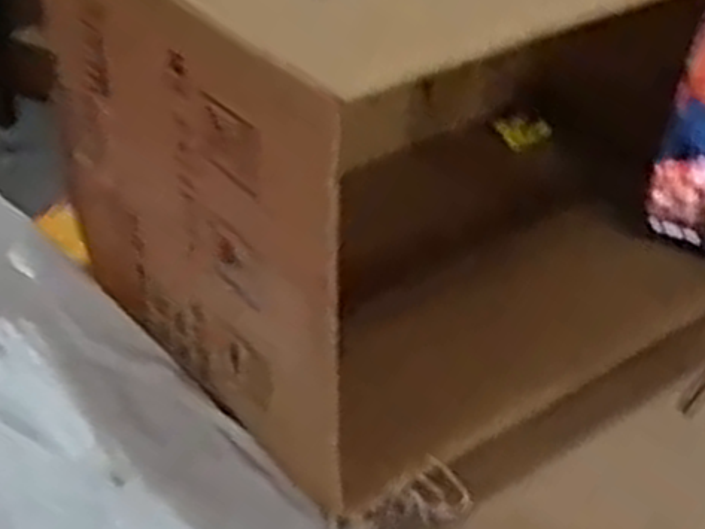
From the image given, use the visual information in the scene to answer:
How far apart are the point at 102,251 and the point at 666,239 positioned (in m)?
0.36

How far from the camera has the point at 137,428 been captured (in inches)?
26.38

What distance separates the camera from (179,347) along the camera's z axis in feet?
2.26

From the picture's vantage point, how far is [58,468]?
660 mm

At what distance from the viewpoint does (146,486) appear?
64.4 cm

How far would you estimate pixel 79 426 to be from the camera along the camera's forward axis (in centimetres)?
67.0

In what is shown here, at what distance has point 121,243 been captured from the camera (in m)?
0.71

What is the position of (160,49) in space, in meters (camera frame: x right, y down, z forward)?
(-0.091, -0.103, 0.594)

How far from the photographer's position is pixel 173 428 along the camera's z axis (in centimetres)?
66.8

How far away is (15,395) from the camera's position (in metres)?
0.69

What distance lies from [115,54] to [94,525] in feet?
0.80

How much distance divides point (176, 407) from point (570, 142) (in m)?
0.43

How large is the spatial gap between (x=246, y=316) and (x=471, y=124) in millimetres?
390

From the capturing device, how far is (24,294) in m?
0.74

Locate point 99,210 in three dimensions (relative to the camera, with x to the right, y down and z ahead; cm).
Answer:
(-14.8, -3.1, 72.9)

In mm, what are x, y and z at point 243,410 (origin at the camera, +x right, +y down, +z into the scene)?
(-59, 81, 671)
